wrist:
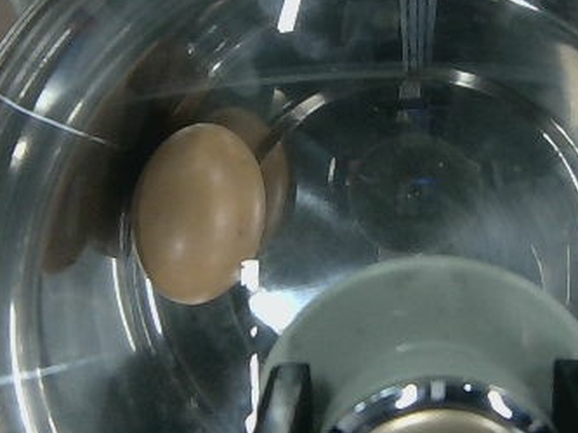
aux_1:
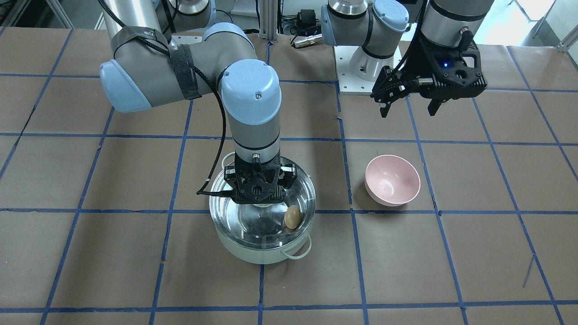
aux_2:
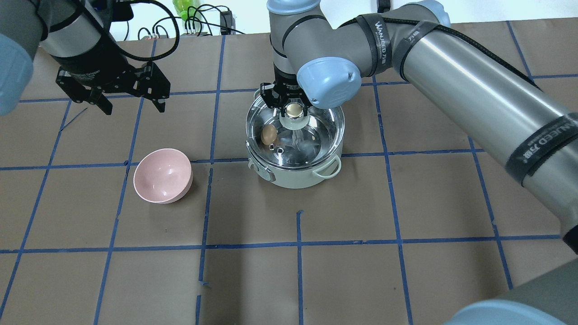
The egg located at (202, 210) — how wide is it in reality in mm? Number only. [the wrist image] 41
